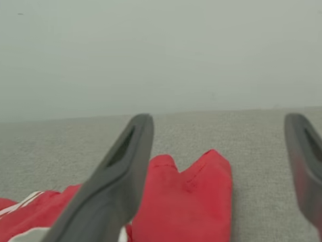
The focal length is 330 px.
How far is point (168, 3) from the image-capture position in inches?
24.48

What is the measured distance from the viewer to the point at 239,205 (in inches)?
11.34

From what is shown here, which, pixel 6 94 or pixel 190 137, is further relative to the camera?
pixel 6 94

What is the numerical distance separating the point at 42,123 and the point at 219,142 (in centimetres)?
33.4

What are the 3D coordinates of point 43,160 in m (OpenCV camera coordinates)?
(-0.146, 0.049, 0.445)

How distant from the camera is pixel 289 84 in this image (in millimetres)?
626

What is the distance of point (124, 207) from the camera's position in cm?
8.6

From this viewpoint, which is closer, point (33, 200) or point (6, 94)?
point (33, 200)

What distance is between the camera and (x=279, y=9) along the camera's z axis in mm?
564

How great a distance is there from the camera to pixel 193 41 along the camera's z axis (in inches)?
25.31

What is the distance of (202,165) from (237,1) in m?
0.38

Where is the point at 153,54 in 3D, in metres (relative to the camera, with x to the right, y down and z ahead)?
(-0.014, -0.137, 0.683)

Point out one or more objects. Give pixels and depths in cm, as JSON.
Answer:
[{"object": "garment", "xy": [184, 216], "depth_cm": 25.1}]

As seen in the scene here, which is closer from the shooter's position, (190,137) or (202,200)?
(202,200)

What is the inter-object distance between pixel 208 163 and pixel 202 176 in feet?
0.07

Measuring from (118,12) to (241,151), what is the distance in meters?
0.43

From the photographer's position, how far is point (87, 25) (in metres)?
0.70

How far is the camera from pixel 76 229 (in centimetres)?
7.4
